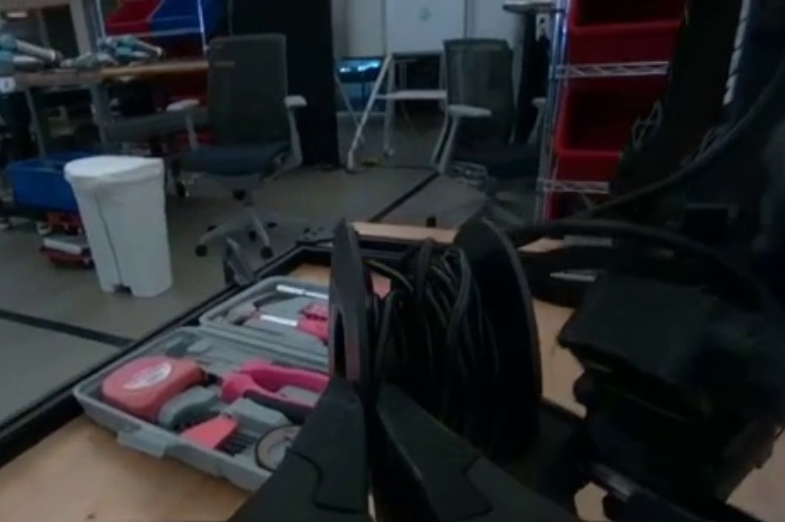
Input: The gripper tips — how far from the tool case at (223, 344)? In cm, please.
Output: 35.3 cm
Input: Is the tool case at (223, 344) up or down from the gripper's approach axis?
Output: down
